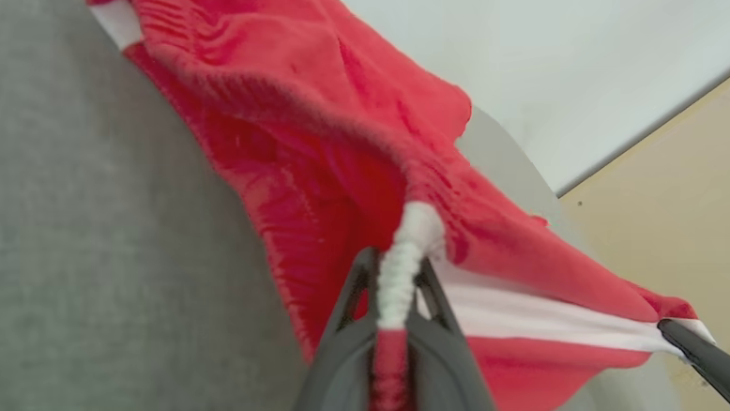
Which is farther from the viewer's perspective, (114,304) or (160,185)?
(160,185)

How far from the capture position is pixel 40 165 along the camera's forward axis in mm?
123

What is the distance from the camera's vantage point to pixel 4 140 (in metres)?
0.12

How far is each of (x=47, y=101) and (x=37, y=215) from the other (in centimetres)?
4.1

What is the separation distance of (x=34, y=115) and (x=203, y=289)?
69 millimetres

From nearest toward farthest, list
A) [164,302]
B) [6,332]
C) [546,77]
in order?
[6,332], [164,302], [546,77]

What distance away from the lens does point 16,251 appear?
0.356ft

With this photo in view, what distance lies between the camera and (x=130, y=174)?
140 mm

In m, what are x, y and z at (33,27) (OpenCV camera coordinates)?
(-0.109, -0.059, 0.150)

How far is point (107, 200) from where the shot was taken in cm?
13.0

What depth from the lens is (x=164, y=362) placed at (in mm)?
117

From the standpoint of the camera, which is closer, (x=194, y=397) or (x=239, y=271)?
(x=194, y=397)

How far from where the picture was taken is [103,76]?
0.16 meters

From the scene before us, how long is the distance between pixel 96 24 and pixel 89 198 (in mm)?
82

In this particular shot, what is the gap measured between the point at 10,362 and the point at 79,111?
77 mm

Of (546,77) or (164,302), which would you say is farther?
(546,77)

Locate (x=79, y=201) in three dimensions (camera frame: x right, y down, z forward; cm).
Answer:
(-7.7, -0.1, 12.5)

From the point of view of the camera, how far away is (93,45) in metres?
0.16

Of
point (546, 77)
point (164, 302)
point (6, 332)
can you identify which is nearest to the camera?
point (6, 332)

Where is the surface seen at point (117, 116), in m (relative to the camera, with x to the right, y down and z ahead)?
(-0.080, -0.029, 0.149)

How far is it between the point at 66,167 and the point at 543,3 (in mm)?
737

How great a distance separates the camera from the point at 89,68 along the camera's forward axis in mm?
155

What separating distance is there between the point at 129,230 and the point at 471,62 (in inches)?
27.53
